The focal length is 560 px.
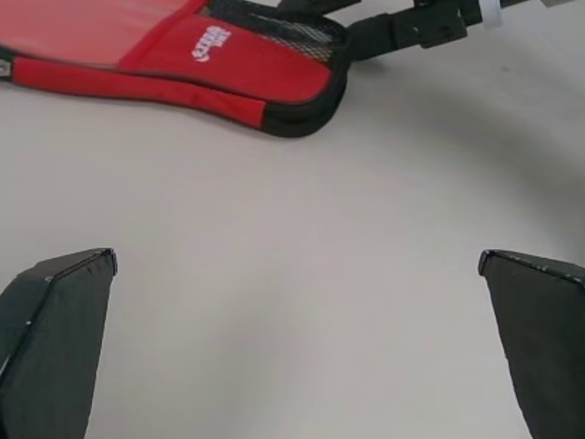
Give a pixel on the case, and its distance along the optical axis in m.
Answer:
(126, 36), 0.329 m

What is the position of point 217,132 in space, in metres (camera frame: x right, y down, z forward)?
(-0.041, -0.048, 0.305)

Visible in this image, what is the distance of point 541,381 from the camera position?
86mm

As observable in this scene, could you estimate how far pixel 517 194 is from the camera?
312 mm

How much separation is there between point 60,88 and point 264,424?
0.211m

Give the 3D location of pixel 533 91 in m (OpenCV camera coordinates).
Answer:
(0.164, -0.088, 0.392)

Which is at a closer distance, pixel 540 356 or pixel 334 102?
pixel 540 356

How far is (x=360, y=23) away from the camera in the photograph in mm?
345

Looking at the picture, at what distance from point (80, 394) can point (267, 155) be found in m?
0.227

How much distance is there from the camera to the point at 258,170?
0.289 metres

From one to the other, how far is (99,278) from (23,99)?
0.783 feet

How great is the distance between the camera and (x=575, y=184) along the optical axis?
1.069ft

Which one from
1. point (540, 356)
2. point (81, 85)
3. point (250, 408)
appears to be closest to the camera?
point (540, 356)

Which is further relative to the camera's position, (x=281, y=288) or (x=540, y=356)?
(x=281, y=288)

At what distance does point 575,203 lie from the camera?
12.39 inches

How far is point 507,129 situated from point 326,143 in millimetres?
122

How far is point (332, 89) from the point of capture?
31.8 centimetres

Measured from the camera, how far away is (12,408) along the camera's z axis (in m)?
0.059
